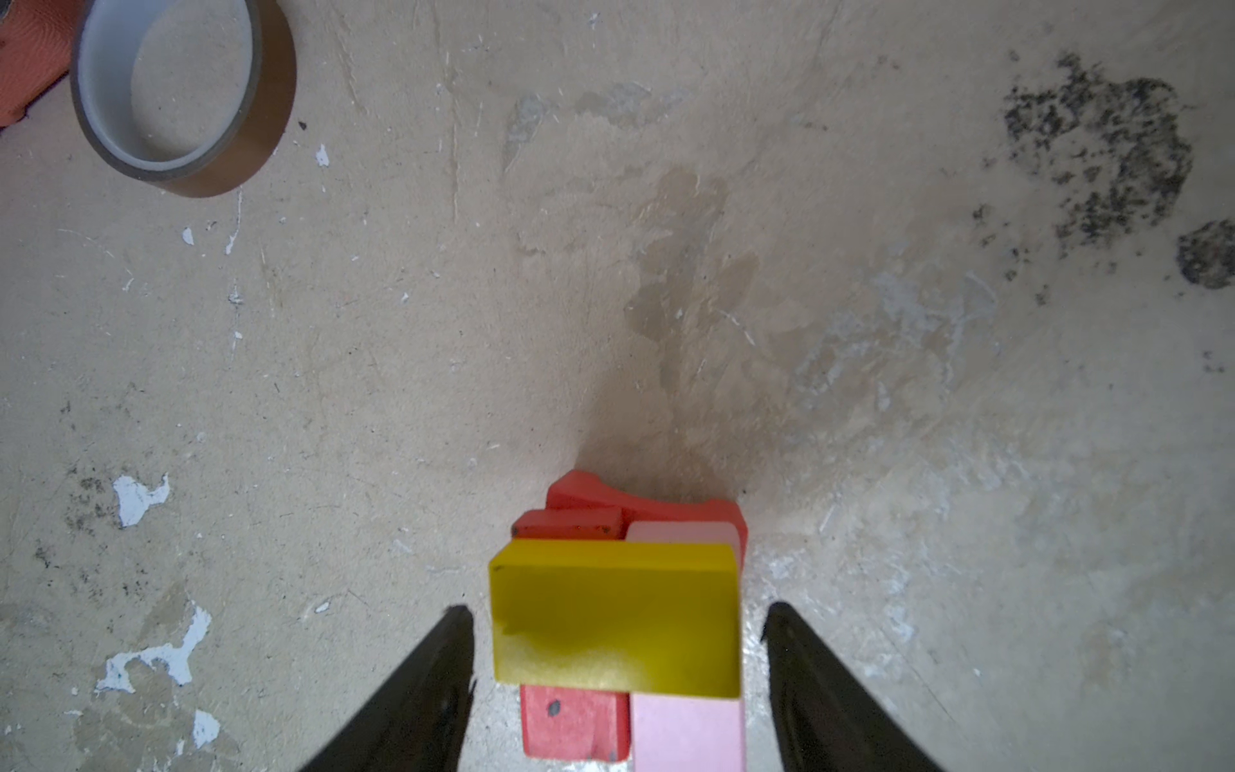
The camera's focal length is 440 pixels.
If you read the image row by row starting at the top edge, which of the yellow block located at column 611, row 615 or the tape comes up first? the tape
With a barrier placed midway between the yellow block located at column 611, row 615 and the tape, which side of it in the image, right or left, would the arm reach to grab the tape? left
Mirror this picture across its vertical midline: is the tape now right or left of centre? right
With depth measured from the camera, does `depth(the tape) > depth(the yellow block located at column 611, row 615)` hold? yes
